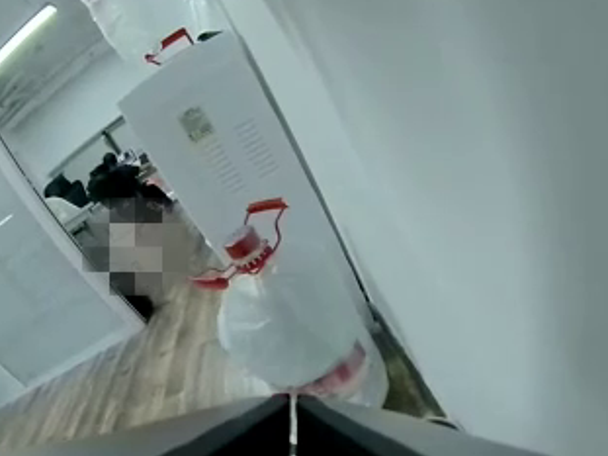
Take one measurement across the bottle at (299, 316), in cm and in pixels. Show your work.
True span ≈ 23.7 cm
Edge pixels: (237, 363), (342, 285)
Span in pixels = √((342 - 237)² + (363 - 285)²) = 131 px
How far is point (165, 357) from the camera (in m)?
1.24
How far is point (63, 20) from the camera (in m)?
2.36
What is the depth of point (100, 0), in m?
0.44
